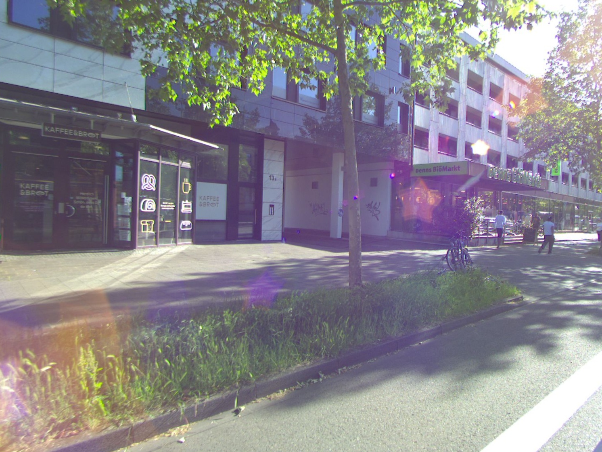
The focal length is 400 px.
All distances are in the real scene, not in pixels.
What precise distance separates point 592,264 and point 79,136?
16.1 metres

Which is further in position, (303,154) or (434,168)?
(303,154)

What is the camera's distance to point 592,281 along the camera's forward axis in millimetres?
10132

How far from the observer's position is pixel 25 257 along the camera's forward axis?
970cm

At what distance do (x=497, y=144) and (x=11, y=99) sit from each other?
3475cm

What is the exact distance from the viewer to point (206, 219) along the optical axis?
1559 cm

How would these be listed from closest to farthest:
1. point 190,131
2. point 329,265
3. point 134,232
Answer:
point 329,265 < point 134,232 < point 190,131

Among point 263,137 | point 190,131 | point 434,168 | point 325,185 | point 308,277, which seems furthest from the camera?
point 325,185

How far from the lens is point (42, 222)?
11905 mm

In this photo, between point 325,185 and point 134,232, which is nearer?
point 134,232

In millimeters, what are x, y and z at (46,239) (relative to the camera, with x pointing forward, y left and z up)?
(12004, 7469, -381)

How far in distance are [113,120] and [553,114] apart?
68.4ft

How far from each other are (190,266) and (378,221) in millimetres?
15438

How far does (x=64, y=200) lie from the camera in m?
13.2

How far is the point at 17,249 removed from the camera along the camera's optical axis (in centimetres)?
1042

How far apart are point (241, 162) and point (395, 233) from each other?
68.8 ft

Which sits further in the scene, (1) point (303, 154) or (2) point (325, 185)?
(1) point (303, 154)

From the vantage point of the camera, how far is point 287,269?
31.6ft

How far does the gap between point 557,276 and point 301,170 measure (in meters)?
19.9

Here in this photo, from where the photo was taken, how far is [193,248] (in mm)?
12794

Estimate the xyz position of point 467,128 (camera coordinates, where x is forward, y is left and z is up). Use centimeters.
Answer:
(3081, -1307, 731)

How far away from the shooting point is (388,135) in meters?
20.4

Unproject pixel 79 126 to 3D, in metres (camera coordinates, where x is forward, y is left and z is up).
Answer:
(10.20, 5.57, 2.41)
